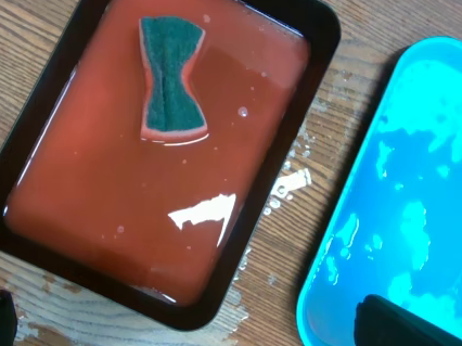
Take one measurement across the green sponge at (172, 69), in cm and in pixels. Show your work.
Physical size ~ 9.4 cm
Opposite edges: (172, 17), (174, 142)
Apparent size = sqrt((174 - 172)**2 + (142 - 17)**2) = 125 px
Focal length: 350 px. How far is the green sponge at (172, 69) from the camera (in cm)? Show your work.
Depth = focal length * physical size / apparent size = 350 * 9.4 / 125 = 26.3 cm
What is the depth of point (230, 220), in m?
0.291
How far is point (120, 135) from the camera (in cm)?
28.5
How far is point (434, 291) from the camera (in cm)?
30.7
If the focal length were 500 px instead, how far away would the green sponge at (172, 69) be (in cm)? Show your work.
Depth = focal length * physical size / apparent size = 500 * 9.4 / 125 = 37.6 cm
